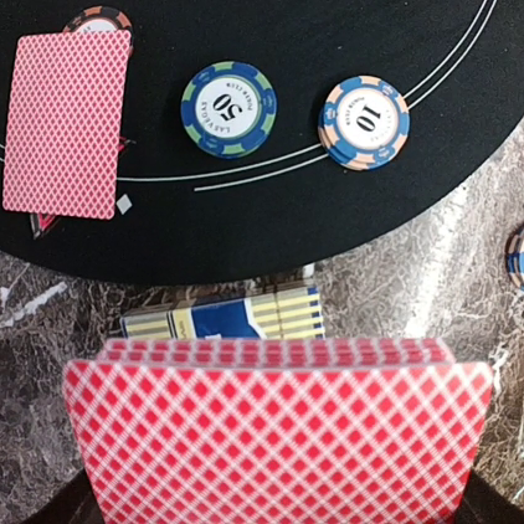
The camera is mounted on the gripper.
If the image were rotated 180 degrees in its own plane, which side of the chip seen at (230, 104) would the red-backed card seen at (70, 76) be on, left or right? right
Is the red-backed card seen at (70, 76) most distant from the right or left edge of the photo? right
